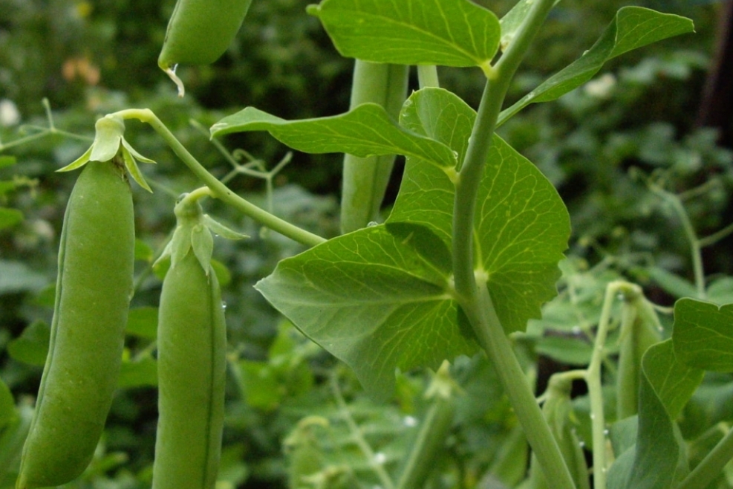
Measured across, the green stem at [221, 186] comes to 4 mm.
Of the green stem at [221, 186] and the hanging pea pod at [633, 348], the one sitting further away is the hanging pea pod.
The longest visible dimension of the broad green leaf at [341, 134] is 51 mm.
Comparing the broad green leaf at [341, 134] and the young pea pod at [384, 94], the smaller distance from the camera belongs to the broad green leaf.
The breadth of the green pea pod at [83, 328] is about 16 mm.
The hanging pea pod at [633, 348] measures 12 mm across.
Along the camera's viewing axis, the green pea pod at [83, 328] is 285 mm out.
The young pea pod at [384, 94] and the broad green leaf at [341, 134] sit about 72 mm from each other.
